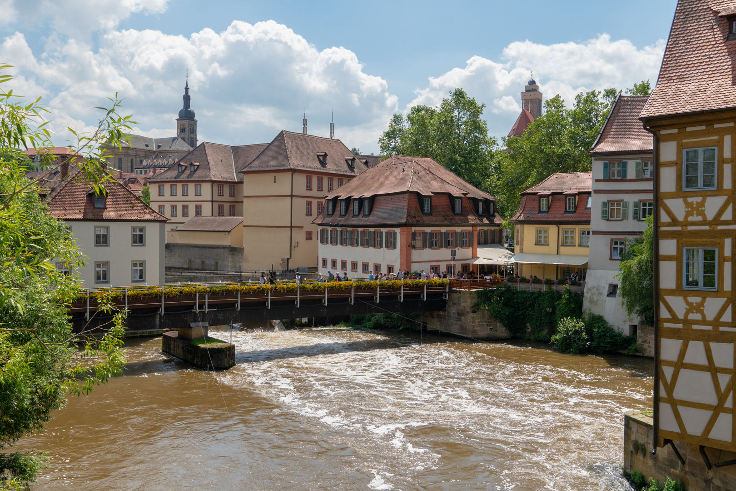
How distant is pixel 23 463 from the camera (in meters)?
12.6

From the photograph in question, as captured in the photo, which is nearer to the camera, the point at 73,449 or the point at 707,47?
the point at 707,47

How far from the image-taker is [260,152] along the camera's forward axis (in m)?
61.0

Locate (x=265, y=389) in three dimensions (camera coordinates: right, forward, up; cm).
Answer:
(-391, 2295, -550)

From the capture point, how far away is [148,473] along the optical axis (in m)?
15.2

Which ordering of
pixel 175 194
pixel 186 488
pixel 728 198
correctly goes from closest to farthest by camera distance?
pixel 728 198, pixel 186 488, pixel 175 194

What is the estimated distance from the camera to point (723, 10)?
42.0ft

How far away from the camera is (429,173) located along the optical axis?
42.6 m

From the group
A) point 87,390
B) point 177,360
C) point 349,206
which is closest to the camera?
point 87,390

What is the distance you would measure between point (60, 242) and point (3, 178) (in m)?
1.22

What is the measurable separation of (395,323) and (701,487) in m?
25.9

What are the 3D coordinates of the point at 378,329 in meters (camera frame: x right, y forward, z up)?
(0.63, 37.25, -5.22)

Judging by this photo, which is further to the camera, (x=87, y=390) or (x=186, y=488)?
(x=186, y=488)

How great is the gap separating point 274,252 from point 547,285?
1055 inches

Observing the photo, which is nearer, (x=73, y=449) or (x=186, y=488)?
(x=186, y=488)

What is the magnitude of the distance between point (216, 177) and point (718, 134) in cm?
5725

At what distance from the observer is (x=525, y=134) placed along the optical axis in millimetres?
48938

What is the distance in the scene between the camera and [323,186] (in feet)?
180

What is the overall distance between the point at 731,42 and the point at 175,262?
54835 mm

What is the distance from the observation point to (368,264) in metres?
40.7

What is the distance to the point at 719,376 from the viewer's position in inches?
454

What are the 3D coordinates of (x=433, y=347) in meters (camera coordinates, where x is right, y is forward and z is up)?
(3.43, 31.47, -5.33)

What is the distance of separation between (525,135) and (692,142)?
125 ft
